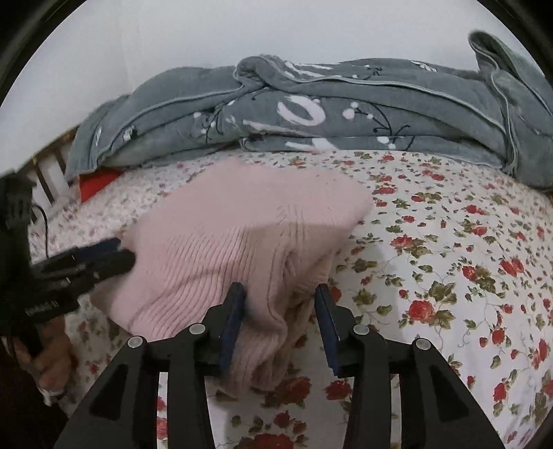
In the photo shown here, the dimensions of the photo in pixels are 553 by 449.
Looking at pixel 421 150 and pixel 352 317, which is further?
pixel 421 150

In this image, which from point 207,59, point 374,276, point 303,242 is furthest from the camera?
point 207,59

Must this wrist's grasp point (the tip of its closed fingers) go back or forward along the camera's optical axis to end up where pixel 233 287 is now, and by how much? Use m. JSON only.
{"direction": "back", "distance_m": 0.020}

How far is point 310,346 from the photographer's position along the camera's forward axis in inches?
4.64

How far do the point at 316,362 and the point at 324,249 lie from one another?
70 mm

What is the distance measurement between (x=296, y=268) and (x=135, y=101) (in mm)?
726

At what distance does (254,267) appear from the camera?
4.67 inches

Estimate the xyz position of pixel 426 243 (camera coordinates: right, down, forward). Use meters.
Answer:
(0.133, 0.008, 0.162)

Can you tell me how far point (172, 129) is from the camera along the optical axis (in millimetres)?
455

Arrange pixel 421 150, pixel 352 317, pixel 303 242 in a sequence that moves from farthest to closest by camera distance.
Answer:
pixel 421 150 → pixel 303 242 → pixel 352 317

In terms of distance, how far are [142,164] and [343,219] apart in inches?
29.55

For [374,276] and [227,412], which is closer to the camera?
[227,412]

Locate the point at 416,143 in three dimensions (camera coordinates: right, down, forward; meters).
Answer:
(0.251, -0.169, 0.309)

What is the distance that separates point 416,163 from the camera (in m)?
0.291

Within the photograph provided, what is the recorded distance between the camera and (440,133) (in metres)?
0.285

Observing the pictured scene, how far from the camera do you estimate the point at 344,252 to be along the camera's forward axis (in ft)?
0.590

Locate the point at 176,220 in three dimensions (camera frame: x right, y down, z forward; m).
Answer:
(-0.095, -0.013, 0.177)

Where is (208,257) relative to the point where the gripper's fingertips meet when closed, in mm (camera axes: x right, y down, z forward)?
(-48, -22, 5)

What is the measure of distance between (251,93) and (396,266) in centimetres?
45.1

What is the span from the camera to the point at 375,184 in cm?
26.6

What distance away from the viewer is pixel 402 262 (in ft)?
0.500

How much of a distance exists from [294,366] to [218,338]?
0.062 meters

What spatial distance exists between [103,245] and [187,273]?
0.447 ft

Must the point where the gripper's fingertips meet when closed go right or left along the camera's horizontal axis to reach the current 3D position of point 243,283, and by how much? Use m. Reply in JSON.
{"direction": "left", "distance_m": 0.022}

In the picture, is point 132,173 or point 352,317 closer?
point 352,317

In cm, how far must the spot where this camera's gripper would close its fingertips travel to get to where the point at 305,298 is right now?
1.5

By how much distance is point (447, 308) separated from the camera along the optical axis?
0.106 metres
